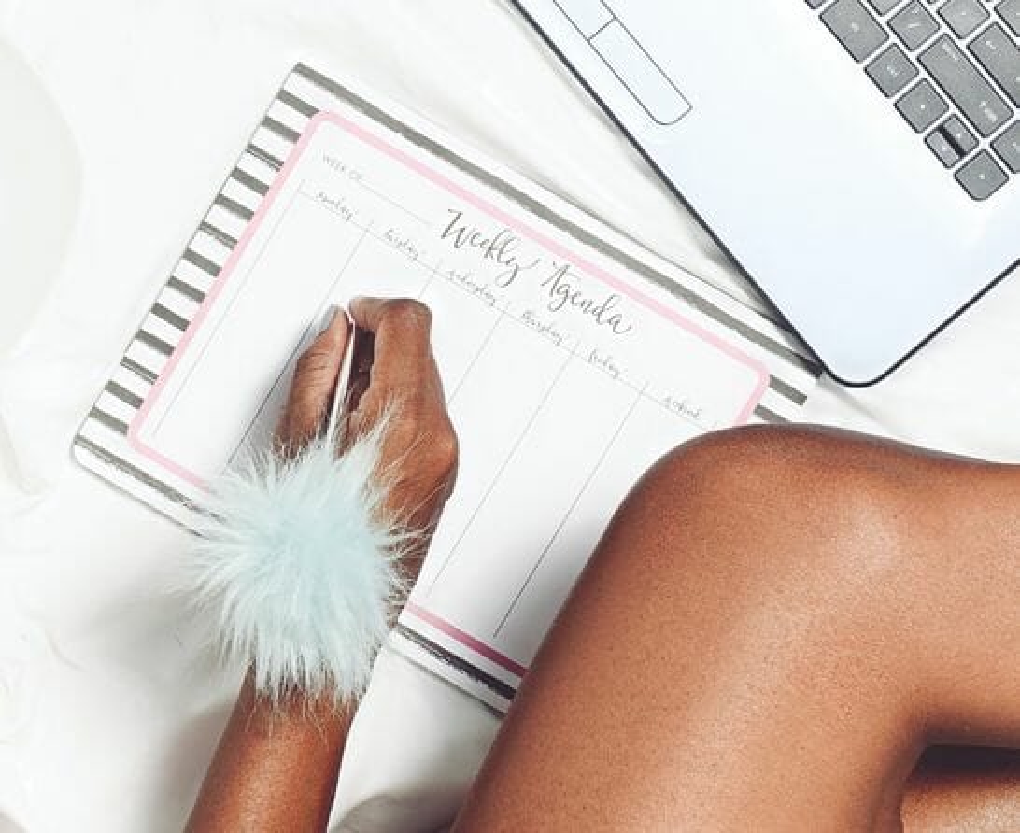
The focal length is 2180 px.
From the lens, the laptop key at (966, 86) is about 922 millimetres away.
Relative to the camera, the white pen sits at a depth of 925 millimetres.
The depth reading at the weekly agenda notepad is 984 millimetres.
